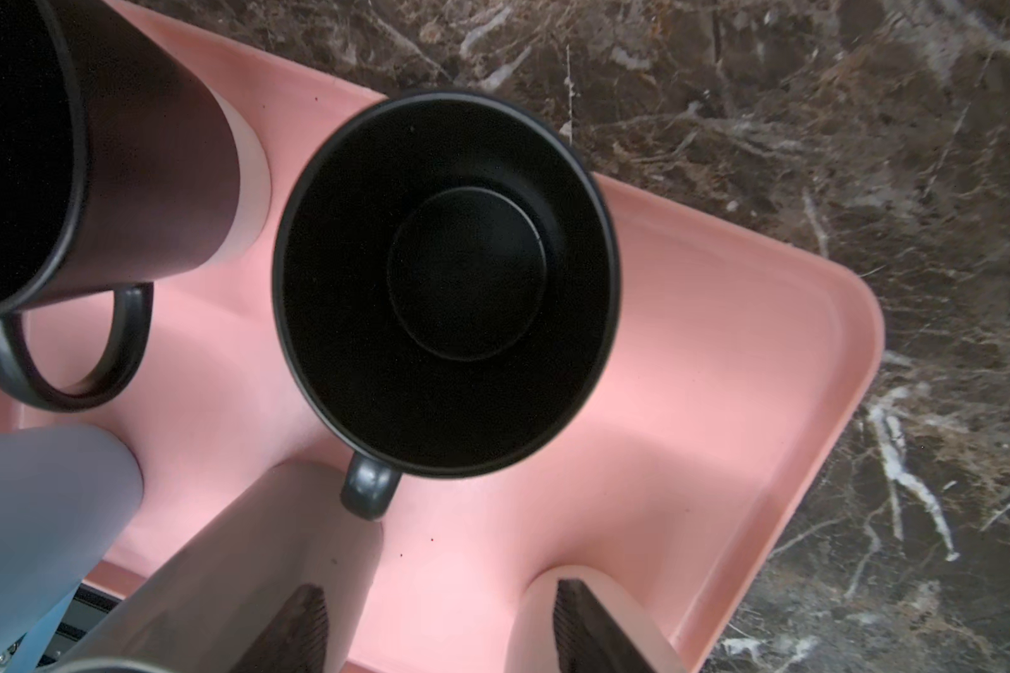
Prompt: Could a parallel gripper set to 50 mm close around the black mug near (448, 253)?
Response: Nope.

